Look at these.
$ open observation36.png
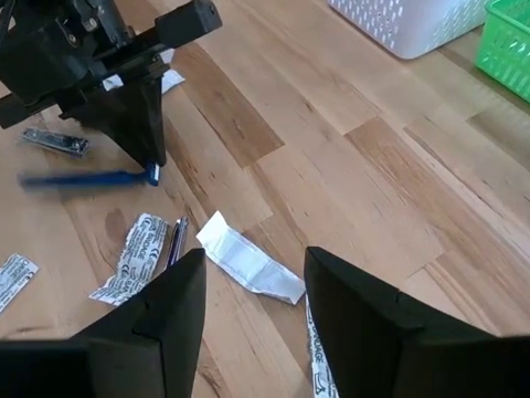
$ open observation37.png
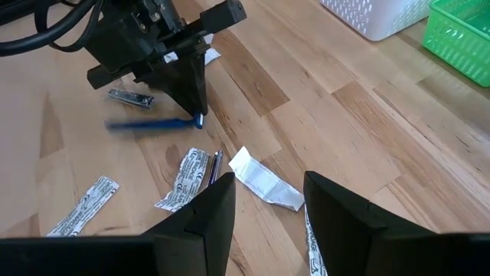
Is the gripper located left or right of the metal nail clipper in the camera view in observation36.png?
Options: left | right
right
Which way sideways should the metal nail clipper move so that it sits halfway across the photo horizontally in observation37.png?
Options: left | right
right
